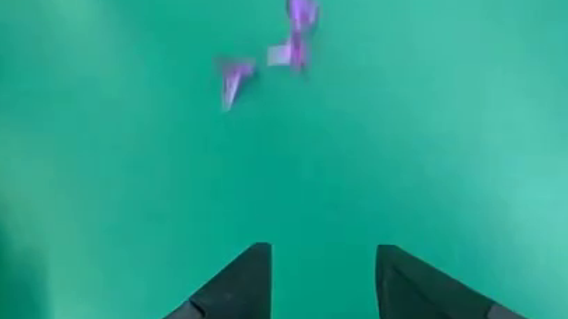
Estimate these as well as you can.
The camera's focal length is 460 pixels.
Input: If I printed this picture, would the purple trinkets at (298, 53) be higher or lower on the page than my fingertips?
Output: Higher
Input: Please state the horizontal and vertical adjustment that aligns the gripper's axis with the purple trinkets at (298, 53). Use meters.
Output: 0.002 left; 0.037 up
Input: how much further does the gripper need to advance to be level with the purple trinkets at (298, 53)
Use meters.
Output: 0.145
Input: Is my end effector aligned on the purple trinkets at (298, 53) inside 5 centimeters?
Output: Yes
